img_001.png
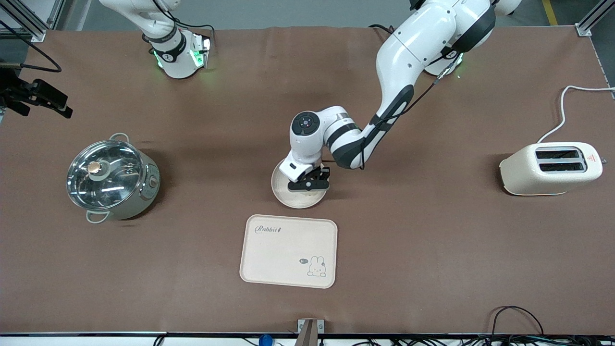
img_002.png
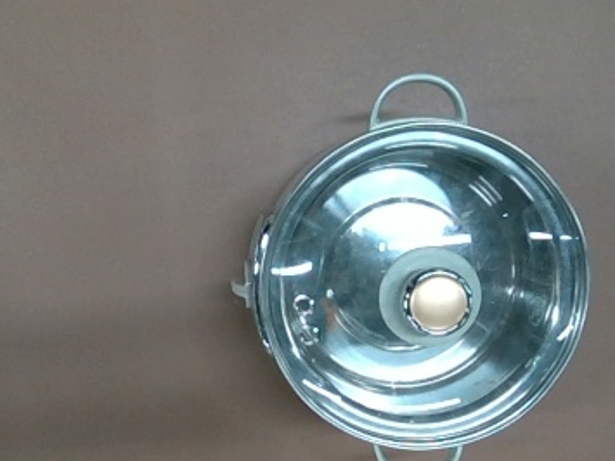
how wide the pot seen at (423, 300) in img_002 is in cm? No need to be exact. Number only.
24
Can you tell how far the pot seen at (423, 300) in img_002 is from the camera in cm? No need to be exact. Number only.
44
